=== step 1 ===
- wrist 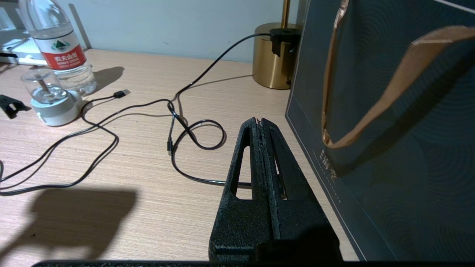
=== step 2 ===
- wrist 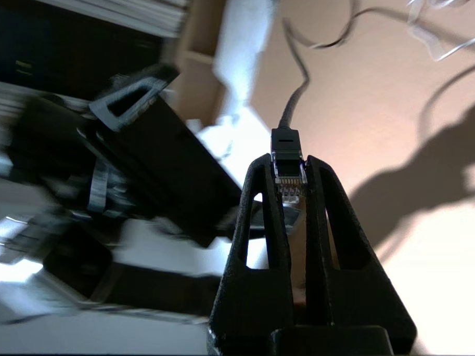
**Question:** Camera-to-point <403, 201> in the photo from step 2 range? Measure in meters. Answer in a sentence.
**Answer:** Point <403, 201> in the photo from step 2 has a depth from the camera of 0.446 m.

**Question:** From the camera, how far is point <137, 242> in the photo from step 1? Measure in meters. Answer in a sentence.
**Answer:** Measured from the camera, point <137, 242> in the photo from step 1 is 0.274 m away.

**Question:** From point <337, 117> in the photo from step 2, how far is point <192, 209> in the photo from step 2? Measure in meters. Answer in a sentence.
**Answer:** As the crow flies, point <337, 117> in the photo from step 2 to point <192, 209> in the photo from step 2 is 0.468 m.

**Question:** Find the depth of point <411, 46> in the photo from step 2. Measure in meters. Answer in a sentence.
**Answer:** From where the picture was taken, point <411, 46> in the photo from step 2 is about 0.473 m away.

